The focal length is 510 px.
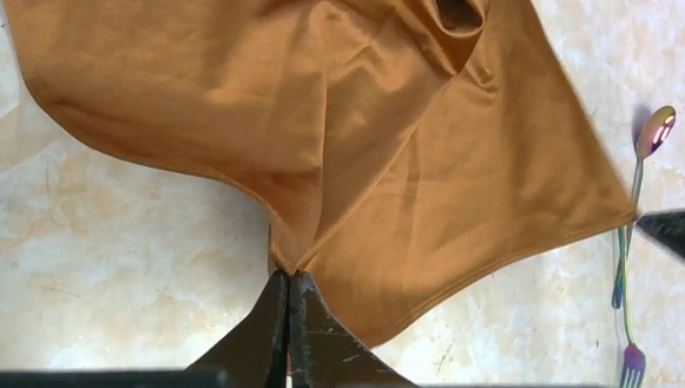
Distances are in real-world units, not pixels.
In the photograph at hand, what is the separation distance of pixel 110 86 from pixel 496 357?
1.174 ft

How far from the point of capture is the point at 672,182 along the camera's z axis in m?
0.589

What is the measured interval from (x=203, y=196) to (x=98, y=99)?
0.079 metres

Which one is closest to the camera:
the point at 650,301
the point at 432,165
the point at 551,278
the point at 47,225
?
the point at 47,225

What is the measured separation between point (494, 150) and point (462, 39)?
9.2 centimetres

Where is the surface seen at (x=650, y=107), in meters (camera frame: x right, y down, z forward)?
(0.320, -0.089, 0.570)

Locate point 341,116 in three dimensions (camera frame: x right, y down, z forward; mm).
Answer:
(-2, -52, 346)

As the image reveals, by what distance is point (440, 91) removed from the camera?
0.388m

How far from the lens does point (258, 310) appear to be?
0.354 ft

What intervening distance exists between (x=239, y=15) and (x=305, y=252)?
0.152m

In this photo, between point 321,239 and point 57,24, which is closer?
point 57,24

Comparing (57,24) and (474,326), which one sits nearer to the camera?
(57,24)

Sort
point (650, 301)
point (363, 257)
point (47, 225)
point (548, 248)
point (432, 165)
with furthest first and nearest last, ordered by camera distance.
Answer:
point (650, 301)
point (548, 248)
point (432, 165)
point (363, 257)
point (47, 225)

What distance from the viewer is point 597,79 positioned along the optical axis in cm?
52.2

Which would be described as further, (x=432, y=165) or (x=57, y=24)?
(x=432, y=165)

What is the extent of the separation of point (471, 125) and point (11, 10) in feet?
1.039

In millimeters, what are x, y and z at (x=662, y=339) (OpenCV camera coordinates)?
(337, 155, 566)

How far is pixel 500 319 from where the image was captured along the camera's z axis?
434 mm

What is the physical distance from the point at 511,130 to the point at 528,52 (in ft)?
0.198

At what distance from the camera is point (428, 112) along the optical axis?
0.384 meters

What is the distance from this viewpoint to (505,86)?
419 millimetres

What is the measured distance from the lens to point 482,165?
41.5 cm

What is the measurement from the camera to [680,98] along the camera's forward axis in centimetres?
60.4
